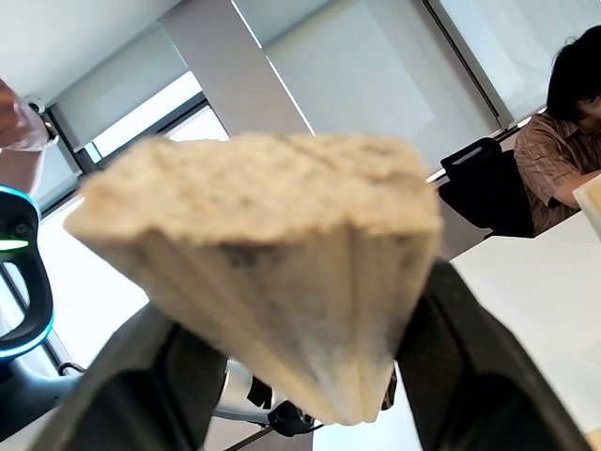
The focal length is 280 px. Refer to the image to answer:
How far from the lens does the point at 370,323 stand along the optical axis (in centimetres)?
6.0

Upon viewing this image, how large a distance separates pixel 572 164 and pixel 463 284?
3.920 feet

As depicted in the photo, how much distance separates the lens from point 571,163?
90.2 centimetres

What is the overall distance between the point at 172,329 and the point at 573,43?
132.4 centimetres

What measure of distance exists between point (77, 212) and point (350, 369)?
0.232 ft

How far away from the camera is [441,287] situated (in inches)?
2.42

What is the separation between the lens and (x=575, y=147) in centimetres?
92.2

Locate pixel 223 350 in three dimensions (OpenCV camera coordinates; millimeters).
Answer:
(-20, 27, 69)

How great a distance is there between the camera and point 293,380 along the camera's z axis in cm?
8.1

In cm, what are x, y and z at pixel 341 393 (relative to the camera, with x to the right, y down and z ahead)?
(1.2, 5.0, 9.2)

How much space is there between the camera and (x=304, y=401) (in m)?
0.10

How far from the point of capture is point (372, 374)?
0.08 metres

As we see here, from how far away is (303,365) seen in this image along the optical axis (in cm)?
7.2

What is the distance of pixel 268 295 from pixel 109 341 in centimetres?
3.5

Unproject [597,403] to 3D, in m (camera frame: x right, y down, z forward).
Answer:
(0.319, 0.178, 0.299)

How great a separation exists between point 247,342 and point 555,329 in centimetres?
56.7

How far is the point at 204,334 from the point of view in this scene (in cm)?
6.3
